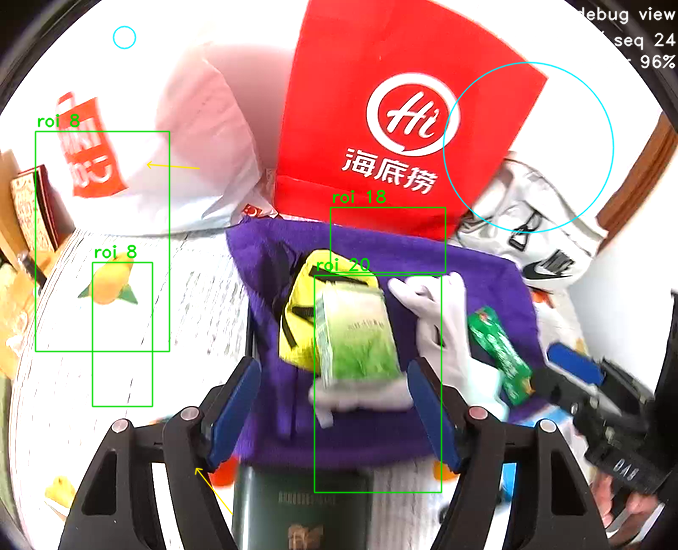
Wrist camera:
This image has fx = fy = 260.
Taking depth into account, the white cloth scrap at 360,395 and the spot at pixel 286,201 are 220 millimeters apart.
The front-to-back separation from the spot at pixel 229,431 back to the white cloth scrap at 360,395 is 101 millimeters.
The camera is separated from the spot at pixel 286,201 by 281 millimeters.
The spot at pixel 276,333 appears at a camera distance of 198 millimeters.
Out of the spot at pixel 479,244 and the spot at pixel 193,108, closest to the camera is the spot at pixel 193,108.
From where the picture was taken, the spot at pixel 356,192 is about 263 millimeters away.
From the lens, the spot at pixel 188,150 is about 153 millimeters away.
